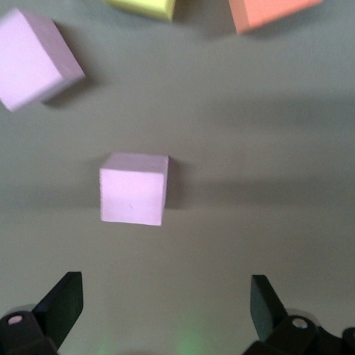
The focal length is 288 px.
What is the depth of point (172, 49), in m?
0.290
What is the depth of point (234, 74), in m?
0.298
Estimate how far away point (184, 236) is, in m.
0.372
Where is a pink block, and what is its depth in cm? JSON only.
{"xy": [134, 188], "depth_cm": 28.4}
